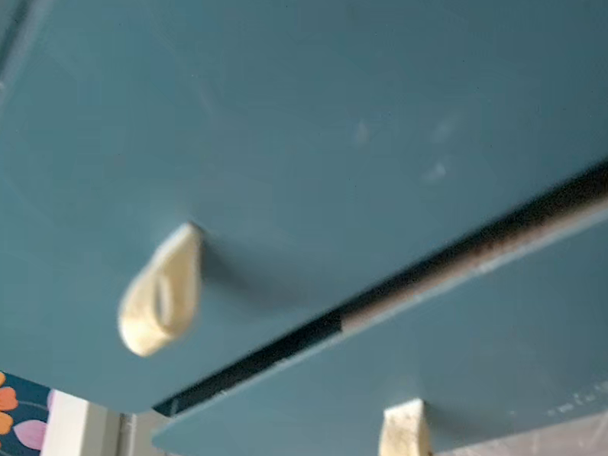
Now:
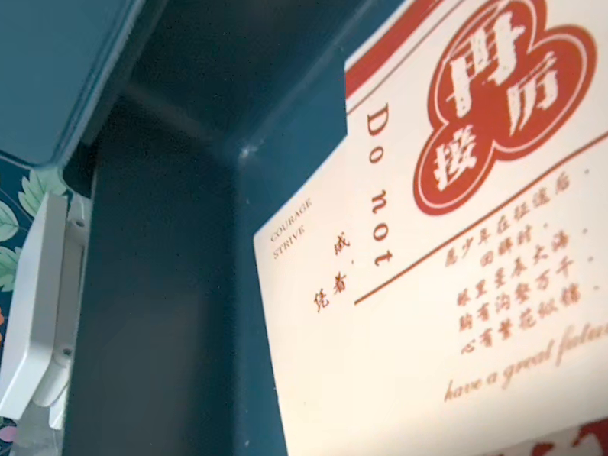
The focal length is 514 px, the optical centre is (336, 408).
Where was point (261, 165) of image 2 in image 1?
hidden
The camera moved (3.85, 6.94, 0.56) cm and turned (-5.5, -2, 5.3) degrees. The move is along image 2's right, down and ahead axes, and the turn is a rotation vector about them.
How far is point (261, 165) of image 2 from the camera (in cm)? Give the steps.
In image 1: hidden, so can't triangulate
Depth by eye ≈ 18.7 cm
